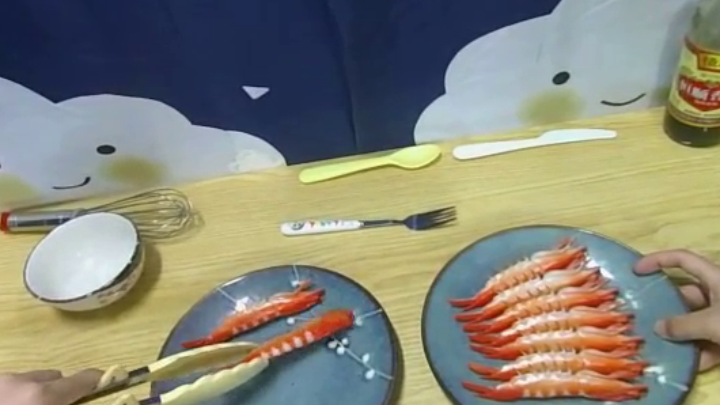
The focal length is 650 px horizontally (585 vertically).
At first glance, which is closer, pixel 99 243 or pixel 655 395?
pixel 655 395

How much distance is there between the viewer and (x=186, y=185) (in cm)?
74.4

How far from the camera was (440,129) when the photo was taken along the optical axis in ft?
2.34

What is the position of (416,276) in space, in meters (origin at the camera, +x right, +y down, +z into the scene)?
(0.053, 0.076, 0.614)

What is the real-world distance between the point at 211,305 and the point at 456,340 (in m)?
0.22

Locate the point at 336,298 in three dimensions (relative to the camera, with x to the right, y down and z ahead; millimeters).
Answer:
(-21, 95, 592)

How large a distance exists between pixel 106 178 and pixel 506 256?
17.64 inches

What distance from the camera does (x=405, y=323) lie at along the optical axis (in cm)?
58.1

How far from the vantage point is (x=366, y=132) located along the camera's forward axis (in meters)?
0.69

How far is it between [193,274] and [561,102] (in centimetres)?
43.1

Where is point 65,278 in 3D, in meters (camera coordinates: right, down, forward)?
(-0.275, 0.078, 0.613)

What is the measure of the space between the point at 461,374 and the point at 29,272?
41.4 centimetres

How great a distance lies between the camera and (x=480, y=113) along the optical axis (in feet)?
2.27

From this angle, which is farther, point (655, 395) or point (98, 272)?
point (98, 272)

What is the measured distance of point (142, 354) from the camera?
606mm

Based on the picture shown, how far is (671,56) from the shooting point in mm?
638

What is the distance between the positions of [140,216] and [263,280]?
0.17m

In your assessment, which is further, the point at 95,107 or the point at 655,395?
the point at 95,107

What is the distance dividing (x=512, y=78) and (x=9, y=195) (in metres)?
0.57

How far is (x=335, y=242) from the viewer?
2.159 ft

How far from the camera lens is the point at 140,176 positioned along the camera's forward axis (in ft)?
2.40
